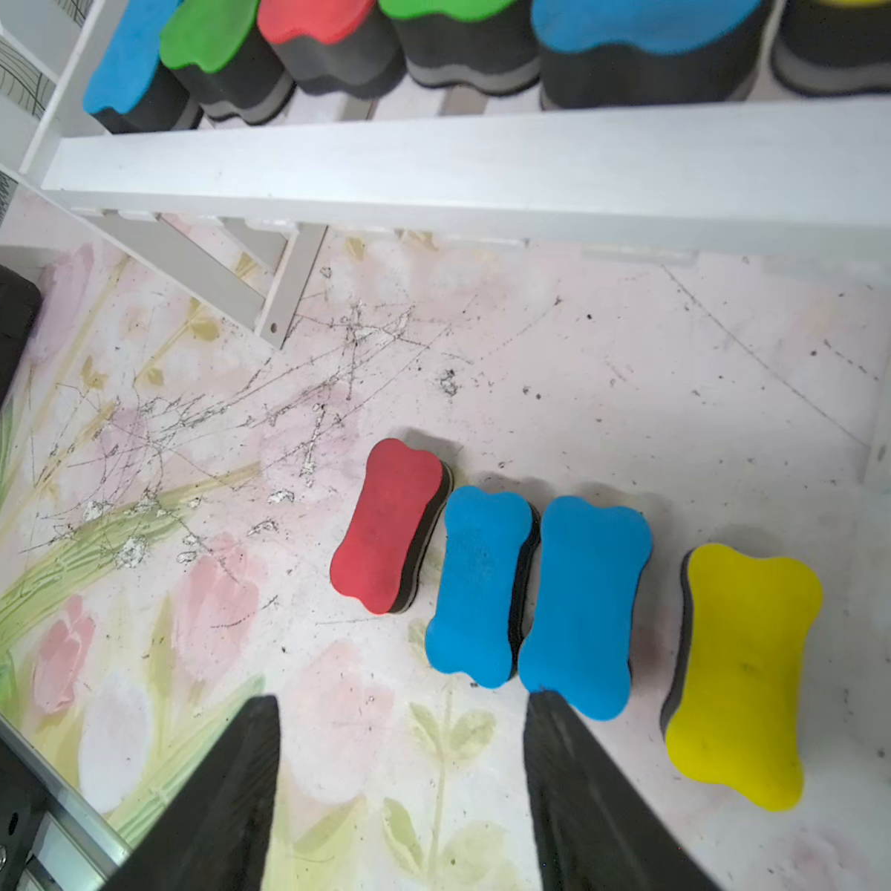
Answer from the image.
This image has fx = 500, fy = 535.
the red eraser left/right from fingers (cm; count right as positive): -0.5
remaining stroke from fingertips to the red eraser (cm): 12.2
